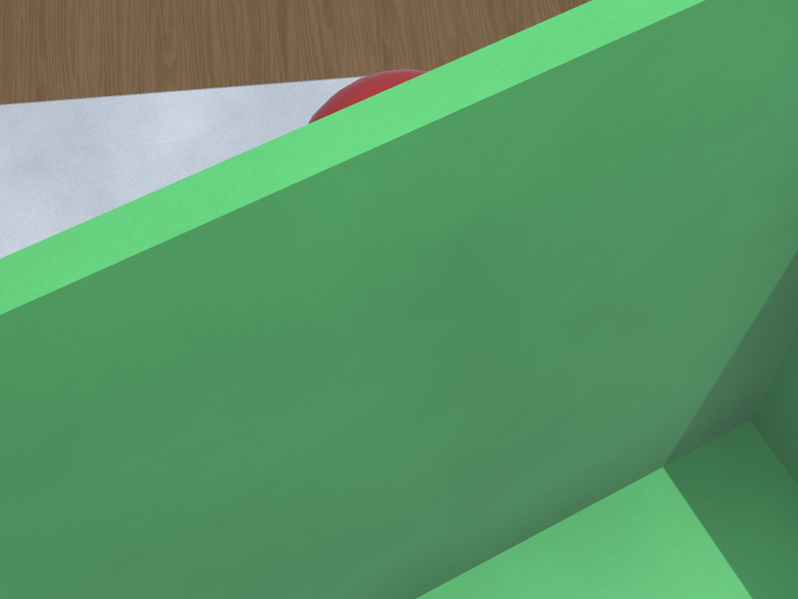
Operator: Do you think the surface at (236, 299) or the surface at (796, 449) is closer to the camera?
Robot: The surface at (236, 299).
Operator: Are the camera and the surface at (79, 36) less than 90 cm apart? Write 1 for yes and 0 for no.
Robot: 0
Operator: Estimate the distance from the camera to the surface at (637, 530).
Robot: About 40.6 cm.
Operator: Estimate the distance from the camera to the surface at (672, 426).
Robot: About 38.7 cm.
Operator: Less than 40 cm between the lens and the surface at (156, 310)? Write 1 for yes and 0 for no.
Robot: 1
